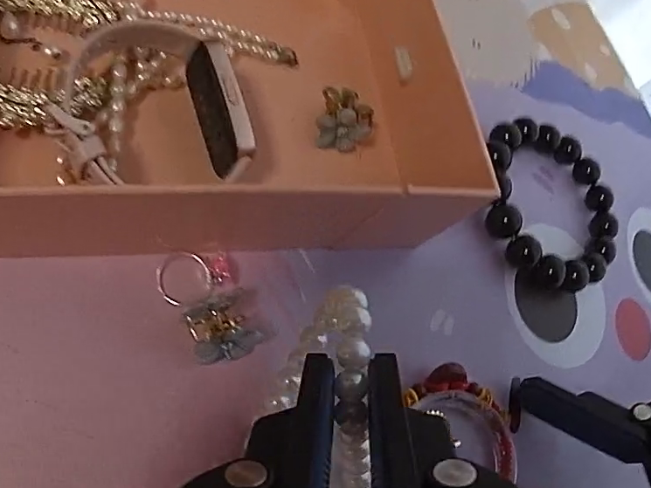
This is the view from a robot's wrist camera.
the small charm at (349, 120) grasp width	0.021 meters.
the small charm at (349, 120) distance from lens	0.195 meters.
